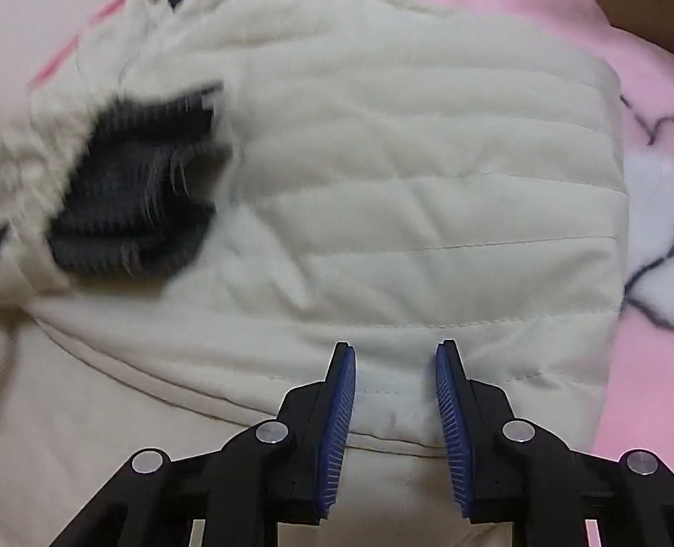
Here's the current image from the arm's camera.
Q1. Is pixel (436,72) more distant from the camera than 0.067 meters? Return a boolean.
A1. True

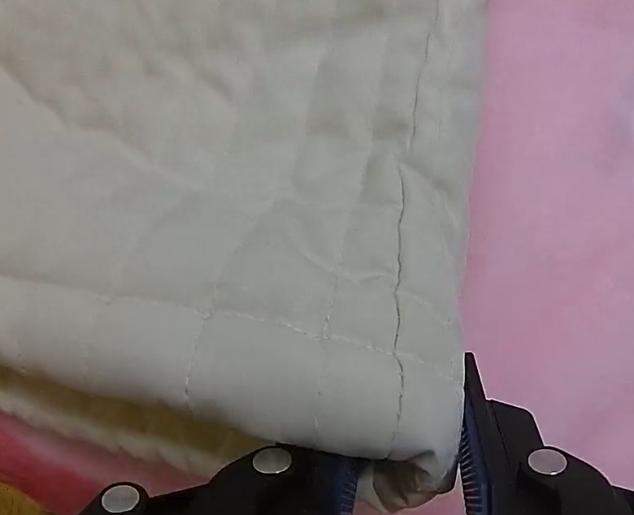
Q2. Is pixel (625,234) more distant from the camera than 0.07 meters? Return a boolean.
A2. True

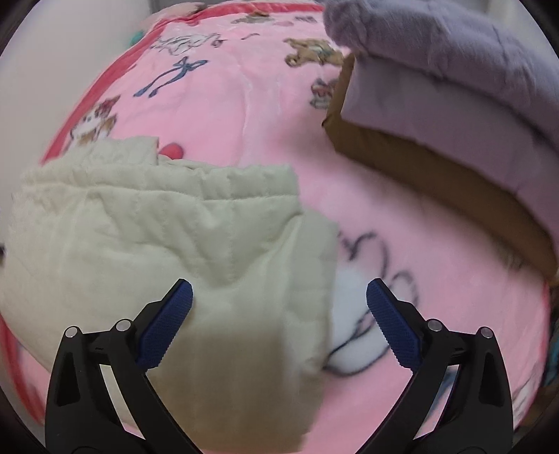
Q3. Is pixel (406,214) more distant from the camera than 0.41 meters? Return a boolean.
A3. False

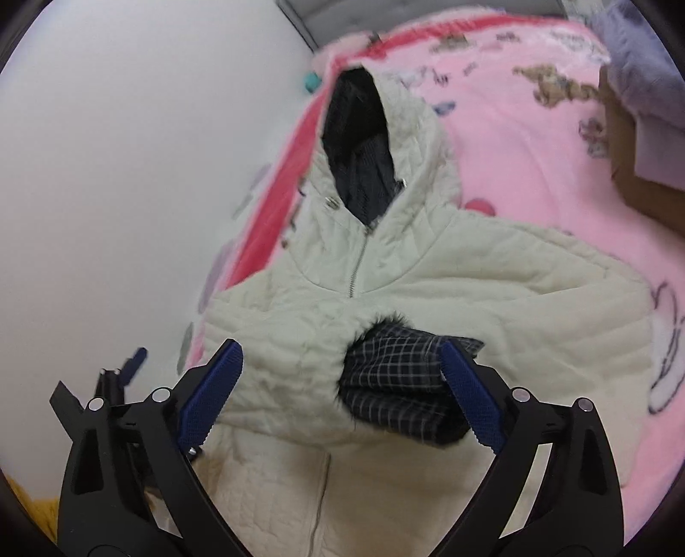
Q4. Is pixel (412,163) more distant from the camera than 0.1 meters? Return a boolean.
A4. True

